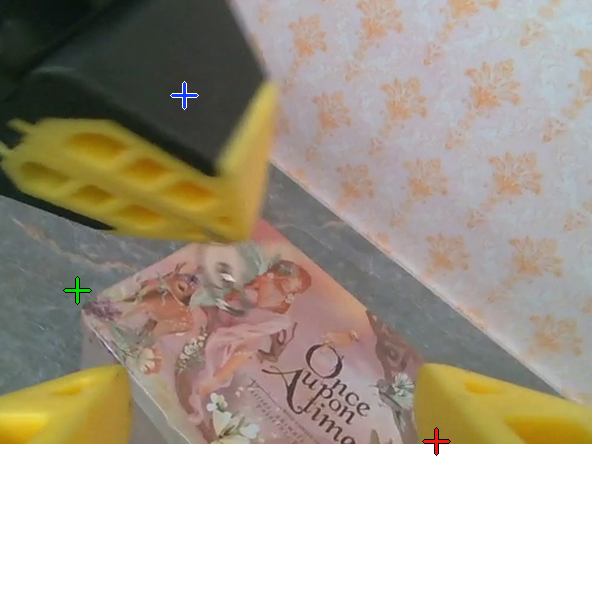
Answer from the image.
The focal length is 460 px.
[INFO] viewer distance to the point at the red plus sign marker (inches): 3.4
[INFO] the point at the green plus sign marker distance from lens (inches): 15.3
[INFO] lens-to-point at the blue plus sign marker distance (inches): 3.5
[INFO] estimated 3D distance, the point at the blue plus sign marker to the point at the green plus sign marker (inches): 13.9
